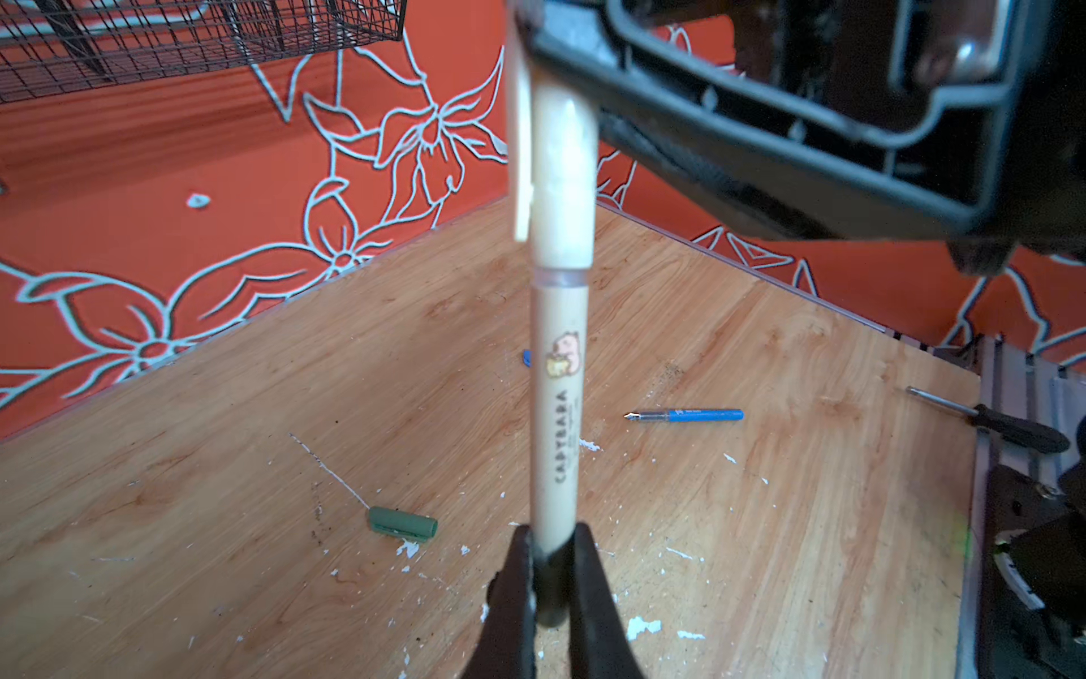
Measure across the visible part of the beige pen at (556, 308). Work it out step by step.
Actual size ~ 10.5 cm
Edges: (552, 77), (562, 620)
Apparent size = sqrt((562 - 552)**2 + (620 - 77)**2) = 543 px
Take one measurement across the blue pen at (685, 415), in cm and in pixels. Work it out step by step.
Actual size ~ 12.3 cm
Edges: (624, 415), (744, 415)
Apparent size = 744 - 624 = 120 px
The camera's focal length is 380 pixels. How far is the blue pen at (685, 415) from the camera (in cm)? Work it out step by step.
Distance = focal length * actual size / apparent size = 380 * 12.3 / 120 = 39.0 cm
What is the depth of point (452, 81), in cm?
58.5
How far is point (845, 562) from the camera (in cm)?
31.1
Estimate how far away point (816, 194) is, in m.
0.070
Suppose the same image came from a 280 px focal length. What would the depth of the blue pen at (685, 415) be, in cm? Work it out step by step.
Distance = focal length * actual size / apparent size = 280 * 12.3 / 120 = 28.7 cm
